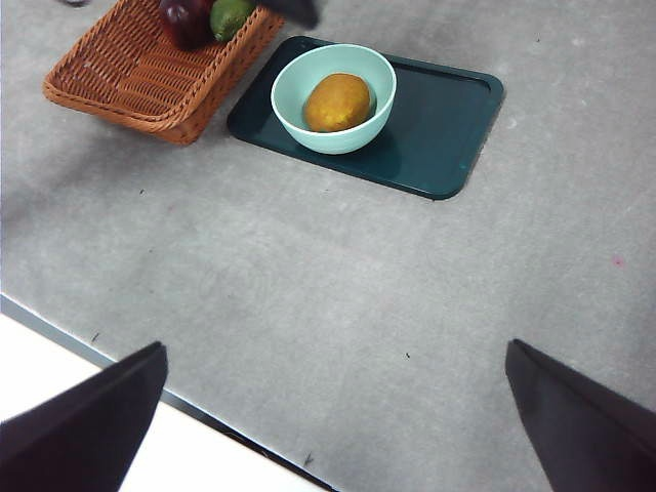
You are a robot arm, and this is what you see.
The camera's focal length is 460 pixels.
Question: Which is the more distant of the mint-teal bowl near column 338, row 141 and the wicker basket near column 134, row 72?
Answer: That would be the wicker basket.

Question: How far off is the plate near column 441, row 123 from whoever took this picture?
Answer: Close to 47.1 cm.

Question: Who's farther from the camera here, the spot at column 580, row 398 or the brownish-orange fruit near column 337, row 100?
Answer: The brownish-orange fruit near column 337, row 100 is further.

Question: I'd like to know the distance between the mint-teal bowl near column 338, row 141 and the wicker basket near column 134, row 72.
Answer: That's roughly 31.0 cm.

Question: How far is the spot at column 205, row 278 from me, looking through this camera?
Answer: The depth is 42.4 cm.

Question: Is it the spot at column 21, row 300 or the spot at column 75, row 158 that's closer to the camera?
Answer: Closer: the spot at column 21, row 300

Question: Let me know the depth of the spot at column 618, row 269.
Answer: Maybe 37.6 cm.

